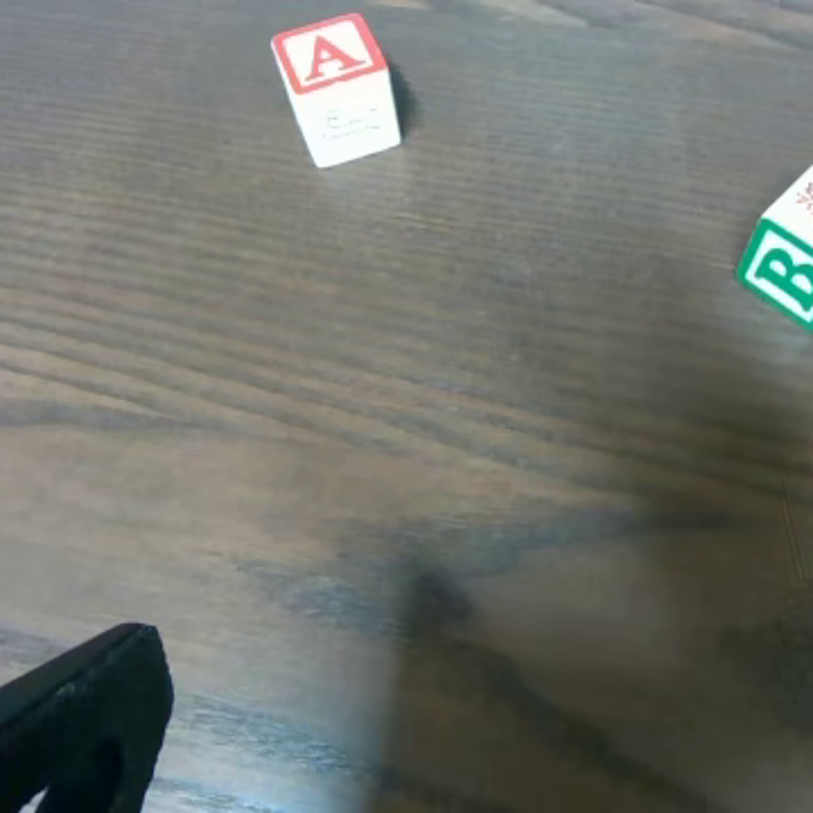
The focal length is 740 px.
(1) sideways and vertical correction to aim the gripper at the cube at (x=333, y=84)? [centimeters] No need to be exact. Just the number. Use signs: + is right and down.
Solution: (-5, -6)
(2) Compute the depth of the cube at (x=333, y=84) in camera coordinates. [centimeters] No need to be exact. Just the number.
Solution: 22
